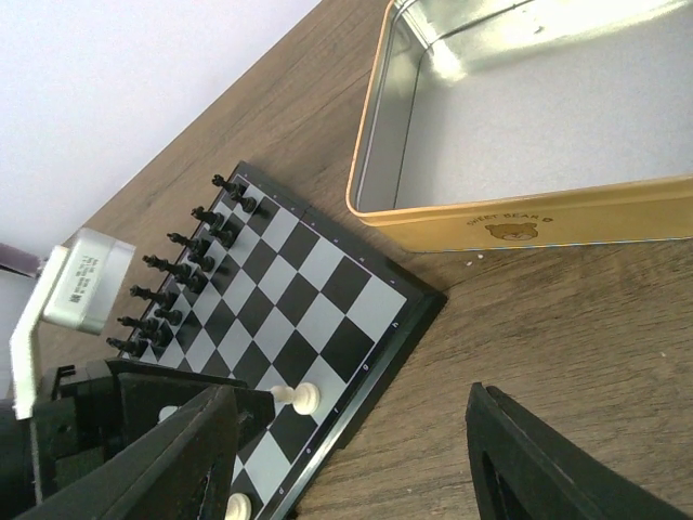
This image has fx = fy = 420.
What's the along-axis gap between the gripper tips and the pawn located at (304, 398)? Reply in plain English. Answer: About 138mm.
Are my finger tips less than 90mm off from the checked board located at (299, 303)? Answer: nope
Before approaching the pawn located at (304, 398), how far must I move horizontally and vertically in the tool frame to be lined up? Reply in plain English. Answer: Go 29mm left and 126mm down.
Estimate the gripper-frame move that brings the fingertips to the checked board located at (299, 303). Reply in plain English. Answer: Move 37mm left, 89mm down and 195mm forward.
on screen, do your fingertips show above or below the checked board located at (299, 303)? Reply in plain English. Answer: In the picture, the fingertips are below the checked board located at (299, 303).
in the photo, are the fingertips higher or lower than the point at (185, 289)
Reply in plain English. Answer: In the photo, the fingertips appear lower than the point at (185, 289).
